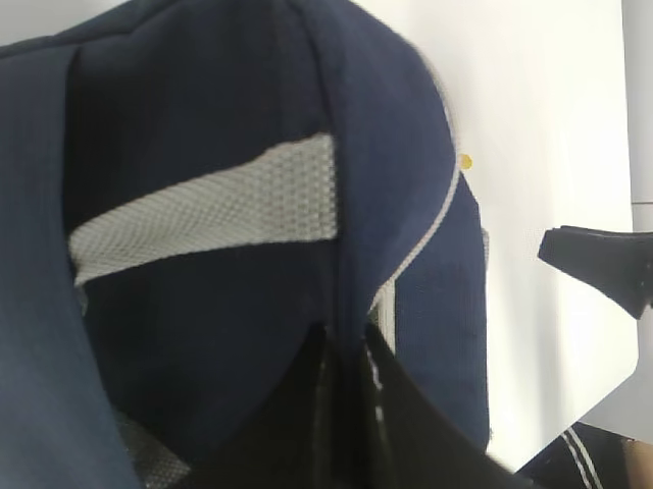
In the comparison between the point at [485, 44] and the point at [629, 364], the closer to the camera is the point at [485, 44].
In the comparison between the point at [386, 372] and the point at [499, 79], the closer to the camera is the point at [386, 372].
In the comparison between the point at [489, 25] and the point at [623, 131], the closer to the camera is the point at [489, 25].
